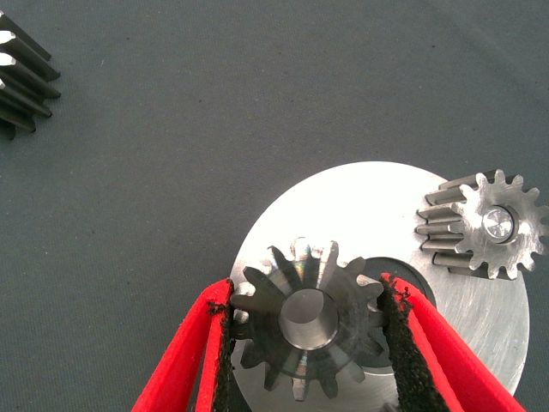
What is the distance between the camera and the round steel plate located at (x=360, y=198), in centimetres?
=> About 15.5 centimetres from the camera.
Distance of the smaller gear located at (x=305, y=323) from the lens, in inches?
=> Somewhere near 3.3 inches.
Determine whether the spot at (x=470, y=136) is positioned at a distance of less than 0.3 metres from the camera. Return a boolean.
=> True
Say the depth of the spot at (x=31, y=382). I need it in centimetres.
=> About 14.6 centimetres.
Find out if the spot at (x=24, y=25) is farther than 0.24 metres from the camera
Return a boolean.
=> False
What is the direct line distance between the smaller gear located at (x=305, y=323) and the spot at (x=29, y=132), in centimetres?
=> Around 15.9 centimetres, point to point.
